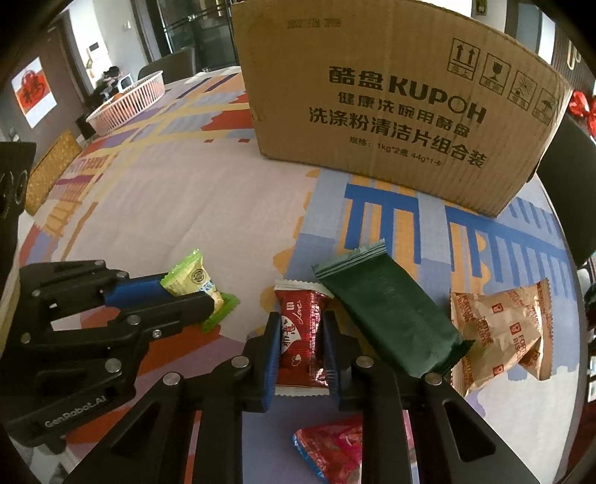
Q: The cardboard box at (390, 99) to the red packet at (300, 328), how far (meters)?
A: 0.144 meters
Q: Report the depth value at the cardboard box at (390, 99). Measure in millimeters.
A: 111 millimeters
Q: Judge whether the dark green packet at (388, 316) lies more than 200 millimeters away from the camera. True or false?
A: false
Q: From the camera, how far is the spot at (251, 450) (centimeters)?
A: 9.1 centimeters
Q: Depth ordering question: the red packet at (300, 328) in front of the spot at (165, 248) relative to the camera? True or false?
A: true
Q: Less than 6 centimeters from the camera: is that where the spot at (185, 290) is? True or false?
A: false
